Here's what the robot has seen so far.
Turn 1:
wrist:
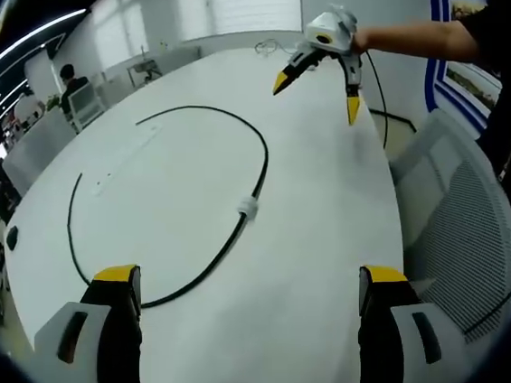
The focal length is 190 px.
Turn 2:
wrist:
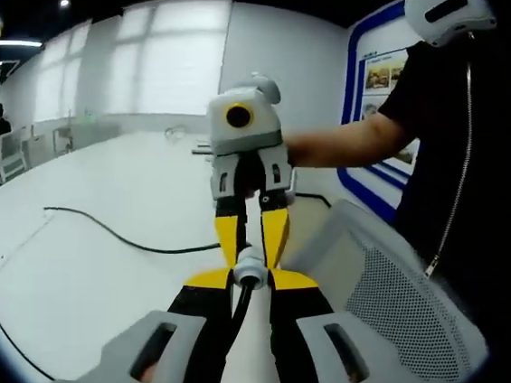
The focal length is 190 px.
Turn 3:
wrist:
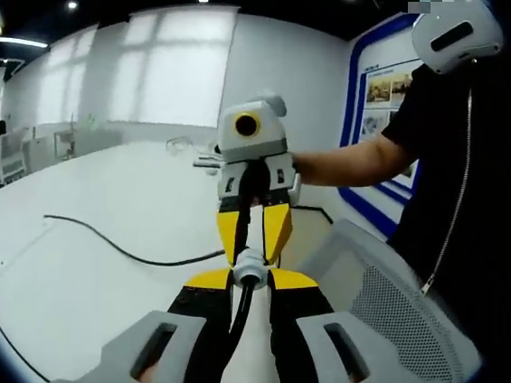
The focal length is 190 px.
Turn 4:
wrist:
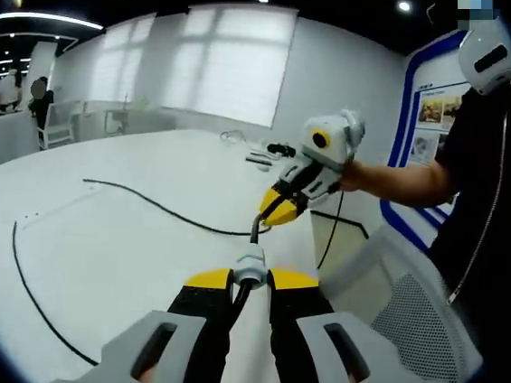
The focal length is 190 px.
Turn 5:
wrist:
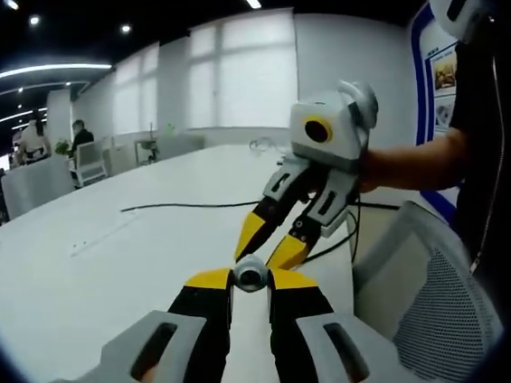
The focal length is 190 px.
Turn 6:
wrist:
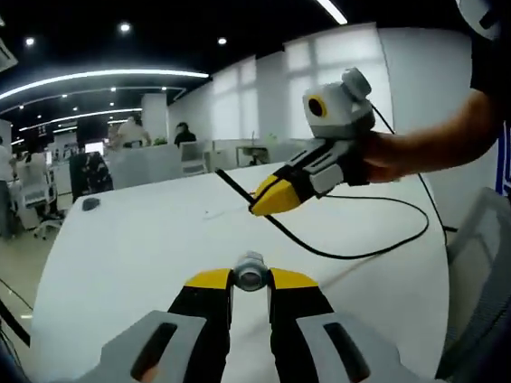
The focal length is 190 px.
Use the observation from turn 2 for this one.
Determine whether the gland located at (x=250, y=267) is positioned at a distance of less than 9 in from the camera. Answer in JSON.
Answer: {"result": true}
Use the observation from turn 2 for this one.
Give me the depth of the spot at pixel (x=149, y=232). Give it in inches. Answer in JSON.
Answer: {"result_in": 14.1}
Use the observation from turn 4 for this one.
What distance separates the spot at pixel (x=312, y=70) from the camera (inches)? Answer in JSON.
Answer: {"result_in": 79.1}
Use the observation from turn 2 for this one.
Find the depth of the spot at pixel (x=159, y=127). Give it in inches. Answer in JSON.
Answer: {"result_in": 86.9}
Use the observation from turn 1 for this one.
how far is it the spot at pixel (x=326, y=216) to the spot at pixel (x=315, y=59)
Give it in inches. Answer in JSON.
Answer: {"result_in": 11.0}
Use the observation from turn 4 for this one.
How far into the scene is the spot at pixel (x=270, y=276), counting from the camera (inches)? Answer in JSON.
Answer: {"result_in": 4.2}
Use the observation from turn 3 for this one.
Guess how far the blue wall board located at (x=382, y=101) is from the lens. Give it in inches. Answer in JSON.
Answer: {"result_in": 55.2}
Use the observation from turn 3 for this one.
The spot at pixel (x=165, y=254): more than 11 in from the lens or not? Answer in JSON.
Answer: {"result": true}
